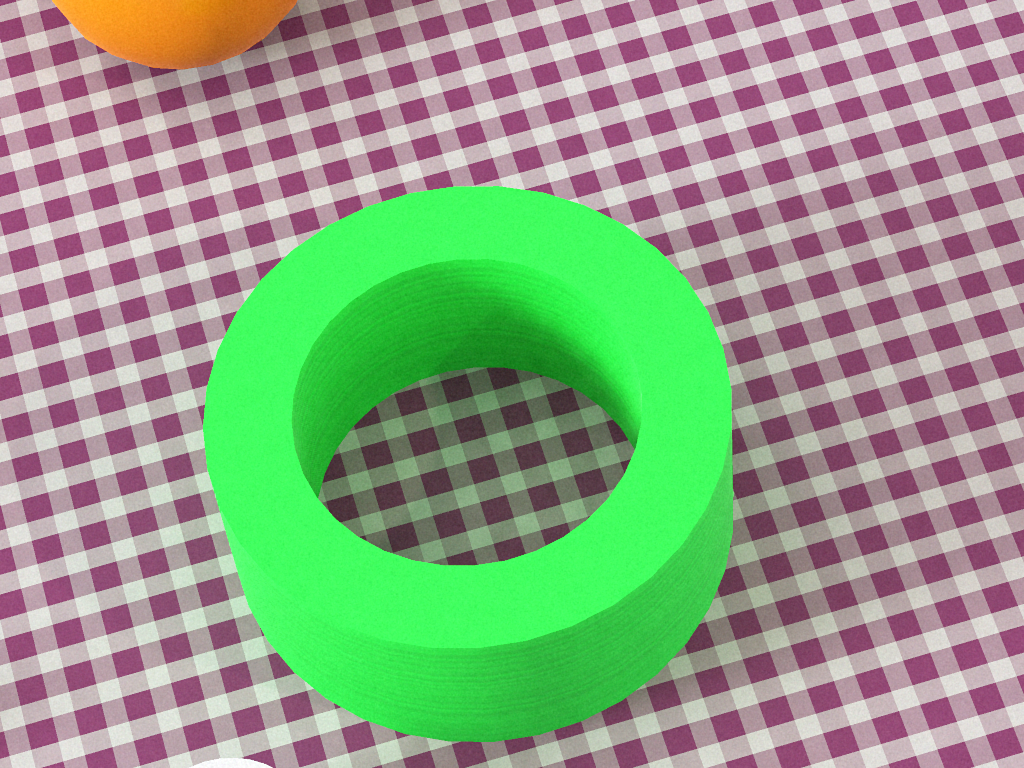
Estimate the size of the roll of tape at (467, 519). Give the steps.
True size ≈ 12.4 cm
Endpoints: (467, 186), (467, 741)
Size in the image = 741 − 186 = 555 px
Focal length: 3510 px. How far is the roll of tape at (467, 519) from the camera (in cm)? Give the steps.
Depth = focal length × true size / size in the image = 3510 × 12.4 / 555 = 78.4 cm
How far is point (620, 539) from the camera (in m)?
0.739
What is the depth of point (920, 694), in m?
0.769
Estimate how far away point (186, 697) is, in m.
0.780
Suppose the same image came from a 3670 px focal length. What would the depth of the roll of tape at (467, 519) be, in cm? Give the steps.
Depth = focal length × true size / size in the image = 3670 × 12.4 / 555 = 82.0 cm
